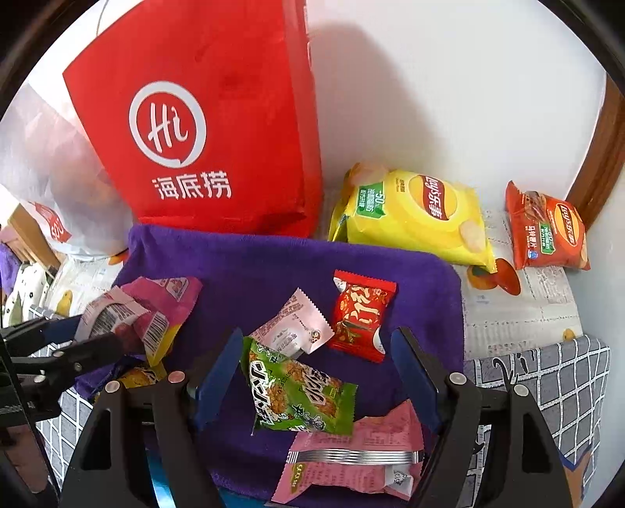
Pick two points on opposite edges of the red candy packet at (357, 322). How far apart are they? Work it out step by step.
Actual size ≈ 6.7 cm
Opposite edges: (352, 355), (366, 276)
Size in pixels = sqrt((366 - 352)^2 + (355 - 276)^2) = 80 px
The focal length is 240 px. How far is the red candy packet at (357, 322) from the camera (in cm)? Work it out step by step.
Depth = focal length * actual size / size in pixels = 240 * 6.7 / 80 = 20.1 cm
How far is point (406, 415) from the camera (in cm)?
13.4
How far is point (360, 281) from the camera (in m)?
0.20
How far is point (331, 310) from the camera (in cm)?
20.2
